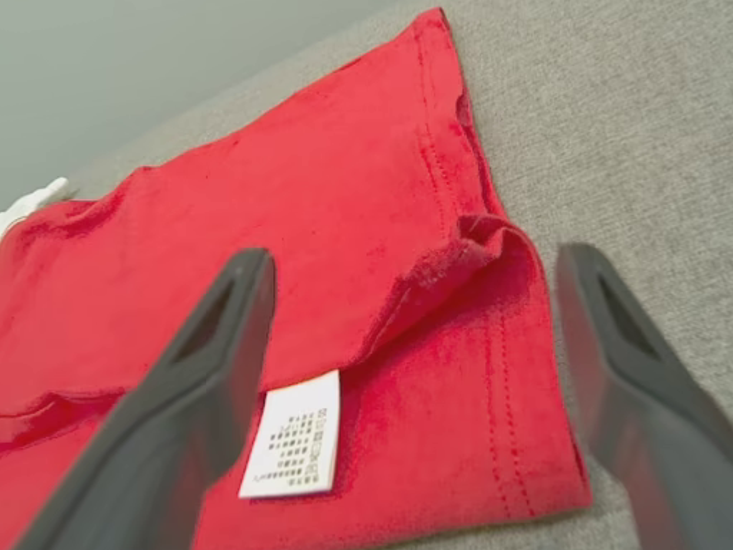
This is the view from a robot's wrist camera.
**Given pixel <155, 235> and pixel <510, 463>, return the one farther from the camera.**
pixel <155, 235>

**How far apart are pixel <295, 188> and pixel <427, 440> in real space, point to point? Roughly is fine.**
6 inches

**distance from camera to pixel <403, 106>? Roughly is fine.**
11 inches

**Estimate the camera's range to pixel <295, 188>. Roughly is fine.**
12 inches

